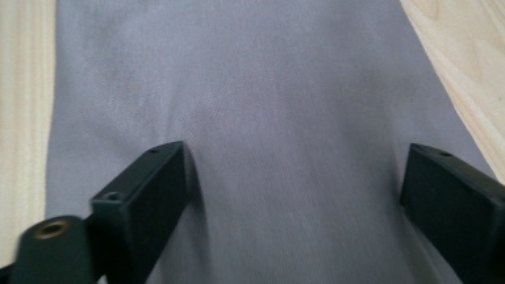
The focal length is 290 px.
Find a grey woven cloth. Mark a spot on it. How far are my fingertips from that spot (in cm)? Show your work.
Where the fingertips would meet: at (287, 153), depth ≈ 11.2 cm
Grey woven cloth: at (270, 70), depth ≈ 11.3 cm
Ahead = object depth − fingertip depth = 11.3 − 11.2 = 0.1 cm
Right of the fingertips ≈ -0.7 cm
Down from the fingertips ≈ -3.3 cm
Straight-line distance = √(ahead² + right² + down²) = √(0.1² + (-0.7)² + (-3.3)²) = 3.4 cm
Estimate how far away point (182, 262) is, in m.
0.09
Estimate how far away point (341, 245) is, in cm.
8.8
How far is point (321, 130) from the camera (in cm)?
10.2
